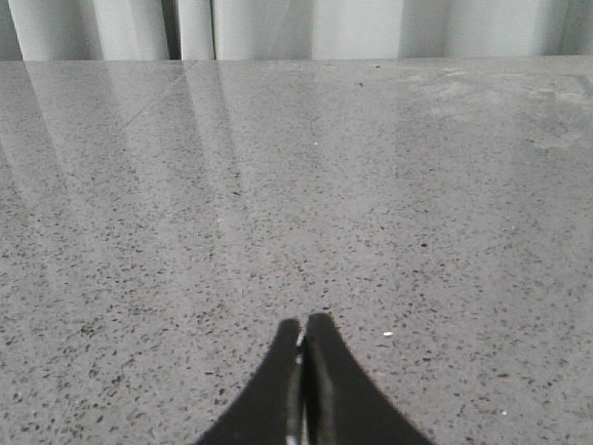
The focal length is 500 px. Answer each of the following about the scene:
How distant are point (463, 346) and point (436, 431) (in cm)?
4.4

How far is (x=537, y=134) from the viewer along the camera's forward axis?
15.71 inches

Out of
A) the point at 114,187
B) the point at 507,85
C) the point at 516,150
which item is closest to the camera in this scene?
the point at 114,187

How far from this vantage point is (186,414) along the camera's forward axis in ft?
0.605

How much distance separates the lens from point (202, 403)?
18.8cm

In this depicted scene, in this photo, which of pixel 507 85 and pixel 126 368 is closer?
pixel 126 368

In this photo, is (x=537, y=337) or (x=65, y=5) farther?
(x=65, y=5)

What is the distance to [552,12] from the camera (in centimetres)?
60.3

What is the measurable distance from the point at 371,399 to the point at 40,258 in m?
0.244

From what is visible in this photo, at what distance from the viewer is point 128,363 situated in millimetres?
206

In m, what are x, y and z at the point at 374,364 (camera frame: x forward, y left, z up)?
(0.201, -0.031, -0.056)

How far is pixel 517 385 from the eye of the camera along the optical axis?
0.190 m

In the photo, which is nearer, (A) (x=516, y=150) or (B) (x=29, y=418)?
(B) (x=29, y=418)

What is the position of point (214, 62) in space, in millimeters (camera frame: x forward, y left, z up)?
(638, 103, 202)

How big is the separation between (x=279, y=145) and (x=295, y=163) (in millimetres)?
39

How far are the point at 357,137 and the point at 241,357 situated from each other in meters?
0.246

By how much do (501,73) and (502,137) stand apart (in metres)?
0.196

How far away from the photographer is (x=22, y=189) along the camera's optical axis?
13.61 inches

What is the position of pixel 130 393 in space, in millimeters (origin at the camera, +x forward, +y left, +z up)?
(194, 62, -64)

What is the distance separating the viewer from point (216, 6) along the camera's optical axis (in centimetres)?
61.0

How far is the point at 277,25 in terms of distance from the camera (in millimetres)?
625

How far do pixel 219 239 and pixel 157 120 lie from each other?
0.712ft

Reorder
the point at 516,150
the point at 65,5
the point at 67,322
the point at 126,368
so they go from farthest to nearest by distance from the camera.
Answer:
the point at 65,5
the point at 516,150
the point at 67,322
the point at 126,368
